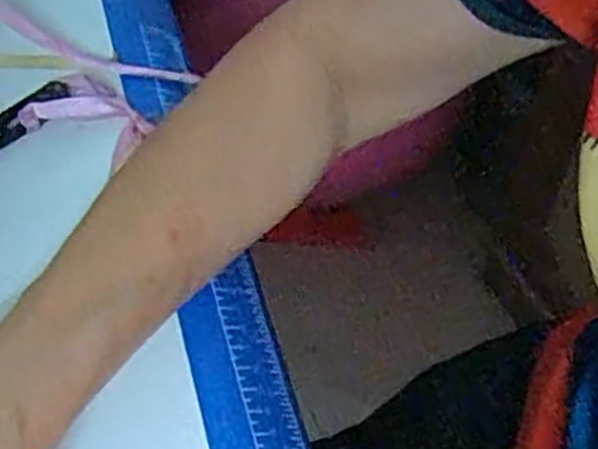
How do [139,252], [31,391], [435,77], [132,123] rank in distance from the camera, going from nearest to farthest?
1. [31,391]
2. [139,252]
3. [435,77]
4. [132,123]

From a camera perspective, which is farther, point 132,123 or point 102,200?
point 132,123

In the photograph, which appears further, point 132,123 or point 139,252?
point 132,123

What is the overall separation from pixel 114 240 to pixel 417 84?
14.1cm

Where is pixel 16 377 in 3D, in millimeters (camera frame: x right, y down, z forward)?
(-98, 53, 274)

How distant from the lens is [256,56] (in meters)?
0.336

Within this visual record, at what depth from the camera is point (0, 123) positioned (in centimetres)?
40.6

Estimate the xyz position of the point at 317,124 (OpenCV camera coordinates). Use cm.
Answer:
(0.8, -4.2, 33.7)

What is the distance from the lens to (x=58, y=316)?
289 millimetres

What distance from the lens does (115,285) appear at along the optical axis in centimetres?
29.4

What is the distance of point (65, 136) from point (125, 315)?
14.6 cm

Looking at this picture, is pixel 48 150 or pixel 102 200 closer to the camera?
pixel 102 200

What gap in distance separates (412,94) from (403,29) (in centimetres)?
3.0

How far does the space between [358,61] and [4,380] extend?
183 millimetres

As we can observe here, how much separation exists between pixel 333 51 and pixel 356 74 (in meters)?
0.013

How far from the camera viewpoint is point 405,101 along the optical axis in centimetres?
34.6

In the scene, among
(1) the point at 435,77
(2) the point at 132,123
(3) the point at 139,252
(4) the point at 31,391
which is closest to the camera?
(4) the point at 31,391

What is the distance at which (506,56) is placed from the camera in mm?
336

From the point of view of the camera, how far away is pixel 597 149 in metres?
0.307

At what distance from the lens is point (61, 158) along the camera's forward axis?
15.92 inches

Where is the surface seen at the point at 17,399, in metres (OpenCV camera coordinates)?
(-0.096, 0.060, 0.271)

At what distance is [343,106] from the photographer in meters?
0.337

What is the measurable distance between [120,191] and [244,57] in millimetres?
76
